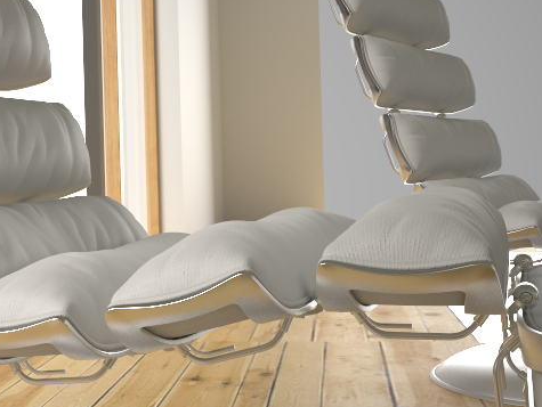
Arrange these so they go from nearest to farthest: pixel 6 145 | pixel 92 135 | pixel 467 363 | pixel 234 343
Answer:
pixel 6 145 < pixel 467 363 < pixel 234 343 < pixel 92 135

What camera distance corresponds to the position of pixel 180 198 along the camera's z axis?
542cm

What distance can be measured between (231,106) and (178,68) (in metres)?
2.11

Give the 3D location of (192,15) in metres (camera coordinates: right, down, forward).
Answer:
(-0.47, -1.12, 5.97)

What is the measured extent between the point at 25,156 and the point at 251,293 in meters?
0.48

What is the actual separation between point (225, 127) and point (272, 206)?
27.0 inches

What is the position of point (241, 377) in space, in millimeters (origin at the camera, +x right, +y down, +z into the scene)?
(-61, 352, 2063)

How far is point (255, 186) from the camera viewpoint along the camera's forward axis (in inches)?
295

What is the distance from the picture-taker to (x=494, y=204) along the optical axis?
196 centimetres

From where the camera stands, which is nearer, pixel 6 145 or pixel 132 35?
pixel 6 145

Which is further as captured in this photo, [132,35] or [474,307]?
[132,35]

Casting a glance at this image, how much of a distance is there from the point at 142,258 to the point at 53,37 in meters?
2.56

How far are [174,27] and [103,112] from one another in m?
1.34

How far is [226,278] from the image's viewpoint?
0.74m

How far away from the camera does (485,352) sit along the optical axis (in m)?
2.04

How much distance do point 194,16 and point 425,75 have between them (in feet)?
13.8

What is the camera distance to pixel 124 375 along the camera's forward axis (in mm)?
2094

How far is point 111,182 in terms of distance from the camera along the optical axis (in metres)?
4.31

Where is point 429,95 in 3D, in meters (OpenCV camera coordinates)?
(0.32, -0.22, 2.11)

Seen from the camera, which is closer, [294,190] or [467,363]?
[467,363]

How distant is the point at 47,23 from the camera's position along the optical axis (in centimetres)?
334

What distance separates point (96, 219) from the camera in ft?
3.83

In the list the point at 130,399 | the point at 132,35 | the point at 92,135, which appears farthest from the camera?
the point at 132,35
